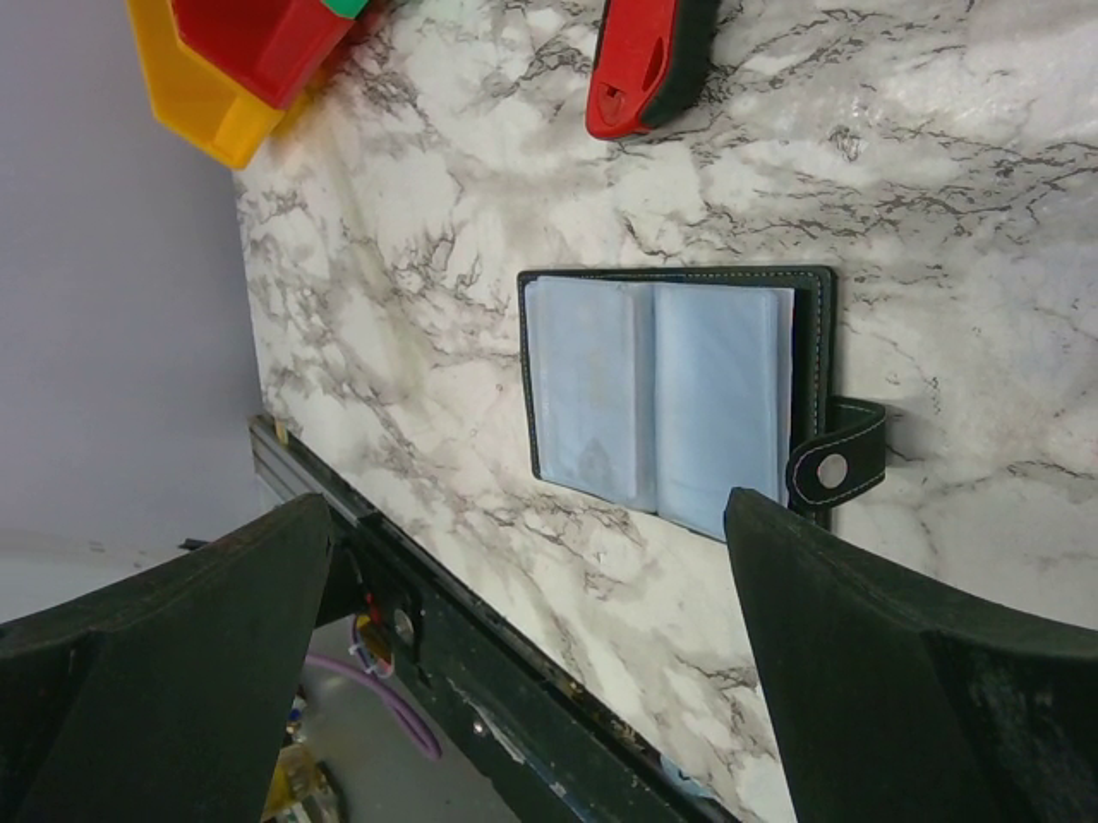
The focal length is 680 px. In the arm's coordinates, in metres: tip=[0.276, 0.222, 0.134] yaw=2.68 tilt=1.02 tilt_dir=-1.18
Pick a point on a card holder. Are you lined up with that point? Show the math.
Card holder: pixel (836, 458)
Spot straight below the gripper: (796, 416)
Offset right in the image ≈ 0.024 m
Offset up in the image ≈ -0.004 m
Image right, in the arm's axes = (cos(yaw), sin(yaw)) = (cos(2.68), sin(2.68)) = (-0.895, 0.445)
Image up, in the arm's axes = (-sin(yaw), cos(yaw)) = (-0.445, -0.895)
Move = offset right · image right + offset up · image up = 0.024 · (-0.895, 0.445) + (-0.004) · (-0.445, -0.895) = (-0.020, 0.014) m
New position = tip + move = (0.276, 0.222) + (-0.020, 0.014) = (0.256, 0.236) m
Length of the move = √((-0.020)² + 0.014²) = 0.024 m
Lined up (within 0.02 m)? 0.024 ≥ 0.02, so no
